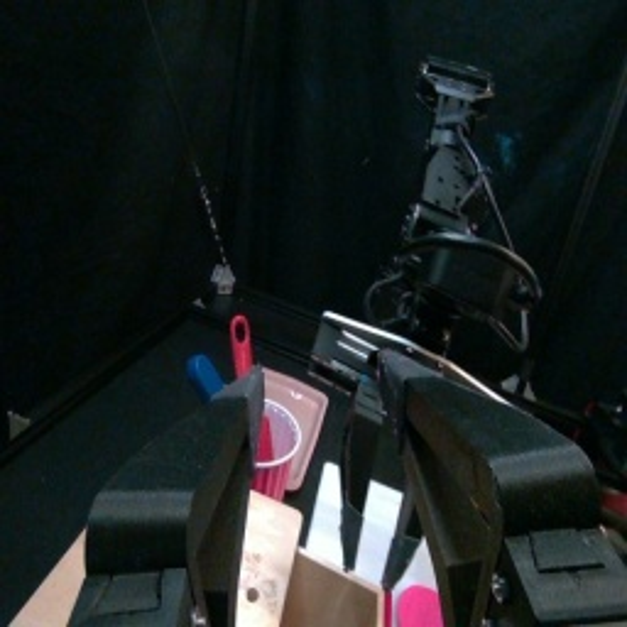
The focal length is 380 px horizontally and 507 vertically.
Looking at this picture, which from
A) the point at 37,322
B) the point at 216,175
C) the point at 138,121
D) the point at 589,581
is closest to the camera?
the point at 589,581

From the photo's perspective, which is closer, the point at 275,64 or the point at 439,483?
the point at 439,483

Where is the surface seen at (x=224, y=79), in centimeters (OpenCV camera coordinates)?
(-18.1, -35.5, 76.7)

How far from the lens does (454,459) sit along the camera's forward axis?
0.292 ft

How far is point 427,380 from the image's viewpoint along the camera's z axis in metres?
0.114

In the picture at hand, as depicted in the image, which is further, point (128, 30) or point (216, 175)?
point (216, 175)

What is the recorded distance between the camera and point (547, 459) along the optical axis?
0.243 ft

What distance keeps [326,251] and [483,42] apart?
0.450 meters

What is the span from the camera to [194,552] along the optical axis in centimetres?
7.3

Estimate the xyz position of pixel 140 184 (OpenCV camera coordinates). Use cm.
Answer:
(-26.1, -14.6, 57.5)

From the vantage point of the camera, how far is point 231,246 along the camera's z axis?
36.29 inches

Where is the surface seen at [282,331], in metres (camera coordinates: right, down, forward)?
(-0.065, 0.028, 0.812)

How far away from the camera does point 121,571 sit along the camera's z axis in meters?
0.069

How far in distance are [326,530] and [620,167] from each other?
77.7 cm

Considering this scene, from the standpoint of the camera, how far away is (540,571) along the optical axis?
67 millimetres

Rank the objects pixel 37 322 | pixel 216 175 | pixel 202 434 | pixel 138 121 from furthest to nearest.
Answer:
1. pixel 216 175
2. pixel 138 121
3. pixel 37 322
4. pixel 202 434

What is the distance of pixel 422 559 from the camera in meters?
0.448

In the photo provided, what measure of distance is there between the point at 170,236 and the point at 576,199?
31.39 inches

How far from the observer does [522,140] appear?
0.770 metres

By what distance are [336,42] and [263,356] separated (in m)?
0.519

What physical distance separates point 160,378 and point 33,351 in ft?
0.594

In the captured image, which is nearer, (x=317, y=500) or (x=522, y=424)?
(x=522, y=424)

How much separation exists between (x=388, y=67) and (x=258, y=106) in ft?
0.947
